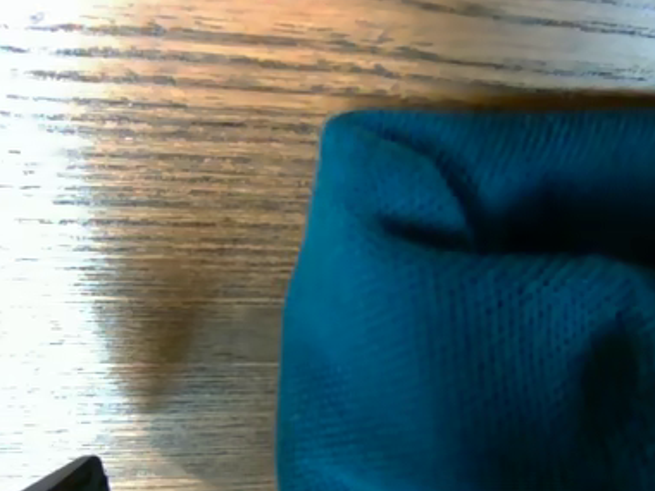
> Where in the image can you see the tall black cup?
The camera can't see the tall black cup from here.
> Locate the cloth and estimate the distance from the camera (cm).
(595, 355), 7 cm
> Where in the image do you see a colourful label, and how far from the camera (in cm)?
I can't spot any colourful label.
